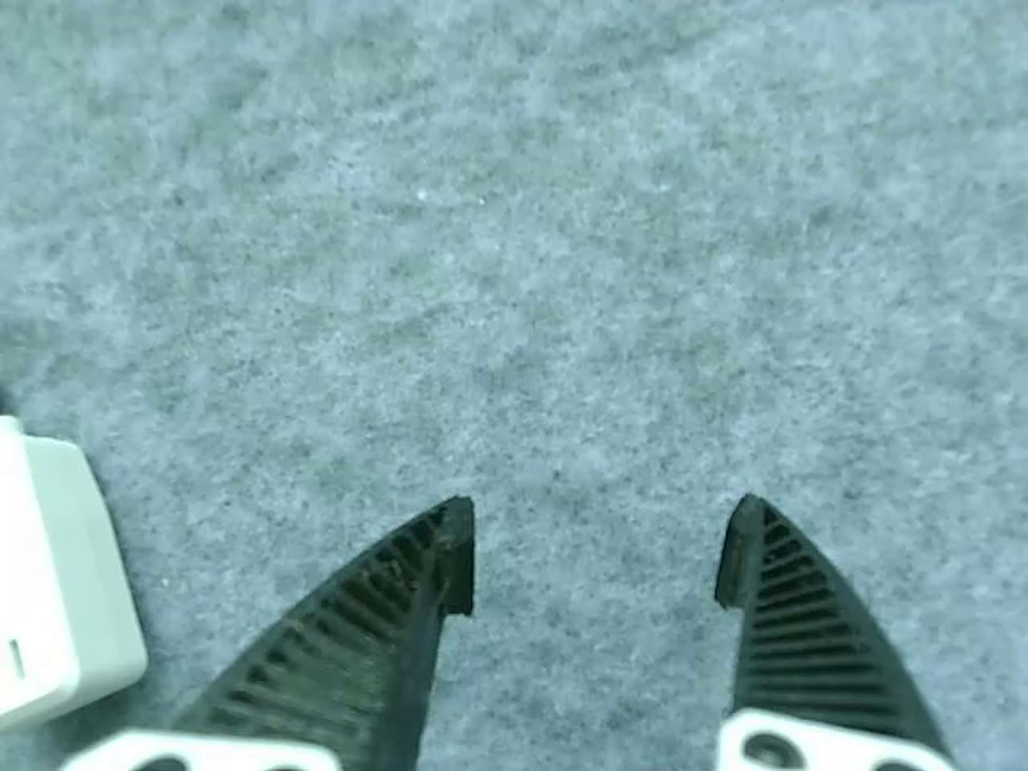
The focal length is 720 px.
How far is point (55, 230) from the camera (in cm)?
15.3
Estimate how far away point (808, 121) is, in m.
0.143
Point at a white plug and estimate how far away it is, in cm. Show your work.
Location: (73, 649)
Endpoints: (73, 445), (73, 709)
Size in pixels = 709 - 445 = 264 px
Physical size: about 4.9 cm
Depth = focal length * physical size / size in pixels = 720 * 4.9 / 264 = 13.4 cm
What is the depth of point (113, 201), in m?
0.152
